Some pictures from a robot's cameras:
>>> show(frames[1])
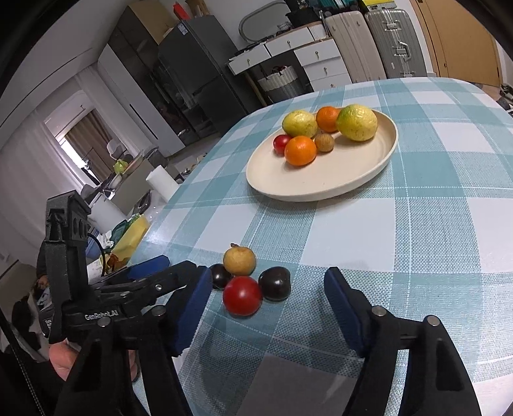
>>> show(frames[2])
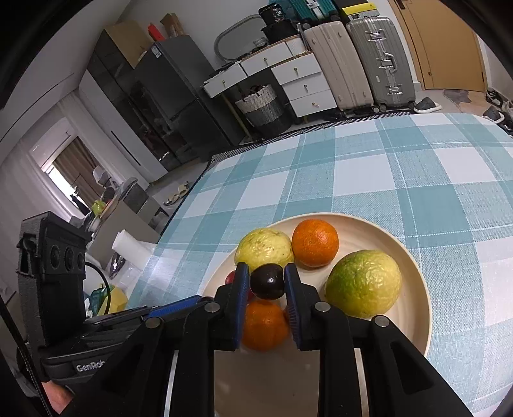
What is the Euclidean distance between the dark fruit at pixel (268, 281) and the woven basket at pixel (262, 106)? Around 164.4 cm
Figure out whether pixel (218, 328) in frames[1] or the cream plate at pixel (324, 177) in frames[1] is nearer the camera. Pixel (218, 328) in frames[1]
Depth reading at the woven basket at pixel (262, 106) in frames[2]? Around 143.1 cm
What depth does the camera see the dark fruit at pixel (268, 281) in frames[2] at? Around 11.8 cm
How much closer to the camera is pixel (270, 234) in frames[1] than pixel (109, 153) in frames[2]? 213.1 cm
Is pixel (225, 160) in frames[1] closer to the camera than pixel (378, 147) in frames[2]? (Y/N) N
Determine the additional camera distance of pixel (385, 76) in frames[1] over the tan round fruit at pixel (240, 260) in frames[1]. Around 91.2 cm
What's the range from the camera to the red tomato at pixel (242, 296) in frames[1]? Around 13.7 cm
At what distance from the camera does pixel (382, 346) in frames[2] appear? Around 4.9 cm
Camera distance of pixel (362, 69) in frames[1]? Around 113.3 cm
